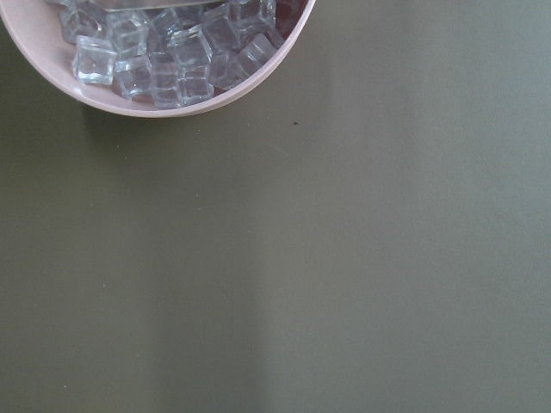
> Guess how far pixel (411, 175) is from the lens. Measure in cm.
31.7 cm
> Would you say pixel (532, 93) sits under 60 cm away from the camera?
yep
> Which one is closer up, pixel (233, 28) or pixel (287, 147)?
pixel (233, 28)
> How far apart, point to point, are pixel (411, 175) and pixel (233, 28)? Measure in cm.
17.3 cm
> How far is pixel (154, 119) from me, looking through this camera? Measure in cm.
33.1 cm
> From the camera, how far is pixel (482, 189)? Measure in cm.
31.3 cm
